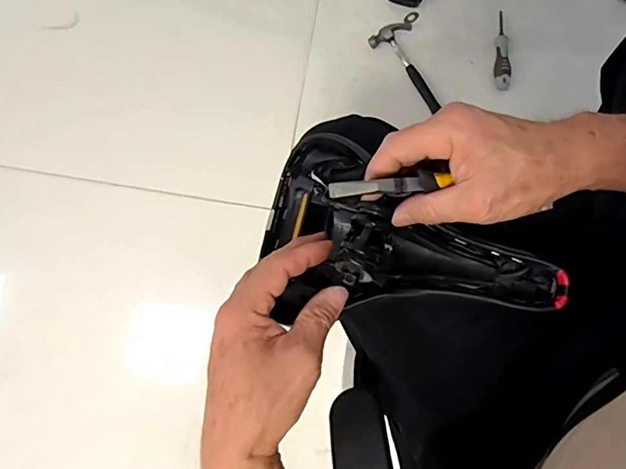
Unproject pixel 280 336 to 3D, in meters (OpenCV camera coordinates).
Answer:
(-0.019, 0.066, 0.314)

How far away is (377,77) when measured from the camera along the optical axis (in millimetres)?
986

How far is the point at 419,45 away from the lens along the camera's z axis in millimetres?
971

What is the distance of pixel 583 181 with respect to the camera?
0.28 meters

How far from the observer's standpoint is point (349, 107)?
1.01m

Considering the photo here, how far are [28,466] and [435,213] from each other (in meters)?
1.17

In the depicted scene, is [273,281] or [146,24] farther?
[146,24]

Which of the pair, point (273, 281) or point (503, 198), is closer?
point (503, 198)

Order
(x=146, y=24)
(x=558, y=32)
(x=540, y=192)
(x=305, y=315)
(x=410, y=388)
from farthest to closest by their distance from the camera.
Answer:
1. (x=146, y=24)
2. (x=558, y=32)
3. (x=410, y=388)
4. (x=305, y=315)
5. (x=540, y=192)

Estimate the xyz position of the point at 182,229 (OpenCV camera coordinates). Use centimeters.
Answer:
(-28.0, -1.4, 107.6)

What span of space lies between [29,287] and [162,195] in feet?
1.15

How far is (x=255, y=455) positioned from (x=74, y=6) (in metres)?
1.15

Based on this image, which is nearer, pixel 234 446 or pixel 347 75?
pixel 234 446

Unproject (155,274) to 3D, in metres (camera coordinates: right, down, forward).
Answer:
(-0.341, 0.086, 1.089)

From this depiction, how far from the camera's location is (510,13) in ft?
3.25

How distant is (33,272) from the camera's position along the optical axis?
1.10 meters

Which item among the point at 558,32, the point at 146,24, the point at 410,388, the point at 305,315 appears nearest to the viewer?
the point at 305,315

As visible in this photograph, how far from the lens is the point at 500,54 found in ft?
3.02

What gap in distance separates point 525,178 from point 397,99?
2.414ft

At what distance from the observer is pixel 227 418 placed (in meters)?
0.29

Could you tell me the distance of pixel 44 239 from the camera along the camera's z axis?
1.10m

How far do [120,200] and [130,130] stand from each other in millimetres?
154

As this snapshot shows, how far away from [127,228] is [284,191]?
0.75 metres
